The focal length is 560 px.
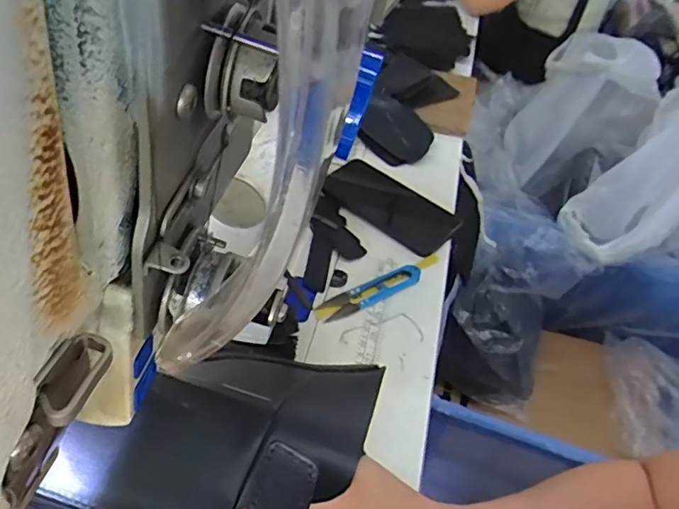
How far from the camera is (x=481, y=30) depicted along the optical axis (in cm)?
107.4

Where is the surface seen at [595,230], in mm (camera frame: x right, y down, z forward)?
(383, -37, 840)

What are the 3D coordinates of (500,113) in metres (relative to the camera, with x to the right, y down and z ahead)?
(0.306, -0.269, 1.068)

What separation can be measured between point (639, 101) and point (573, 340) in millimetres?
445

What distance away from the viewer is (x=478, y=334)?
0.855 m

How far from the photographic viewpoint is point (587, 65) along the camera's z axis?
101.0 centimetres

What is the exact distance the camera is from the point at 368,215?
2.090 ft

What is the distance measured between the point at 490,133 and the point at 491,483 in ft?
2.026

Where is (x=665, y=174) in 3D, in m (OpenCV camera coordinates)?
(0.473, -0.117, 0.815)

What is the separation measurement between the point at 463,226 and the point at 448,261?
0.163ft

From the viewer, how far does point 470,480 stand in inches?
29.07

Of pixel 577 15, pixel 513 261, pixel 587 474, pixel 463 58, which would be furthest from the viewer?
pixel 577 15

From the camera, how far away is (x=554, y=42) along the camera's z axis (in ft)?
3.854

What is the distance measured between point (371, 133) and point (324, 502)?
1.797 feet

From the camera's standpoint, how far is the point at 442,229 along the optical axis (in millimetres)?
627

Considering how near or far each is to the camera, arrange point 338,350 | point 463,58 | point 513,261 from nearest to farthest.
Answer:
point 338,350 → point 513,261 → point 463,58

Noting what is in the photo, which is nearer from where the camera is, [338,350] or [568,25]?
[338,350]

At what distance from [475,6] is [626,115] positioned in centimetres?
35.4

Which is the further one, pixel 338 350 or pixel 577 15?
pixel 577 15

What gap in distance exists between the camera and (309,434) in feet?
0.917

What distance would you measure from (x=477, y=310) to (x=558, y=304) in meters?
0.164

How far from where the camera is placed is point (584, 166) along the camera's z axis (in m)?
0.899

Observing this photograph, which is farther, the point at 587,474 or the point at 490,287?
the point at 490,287
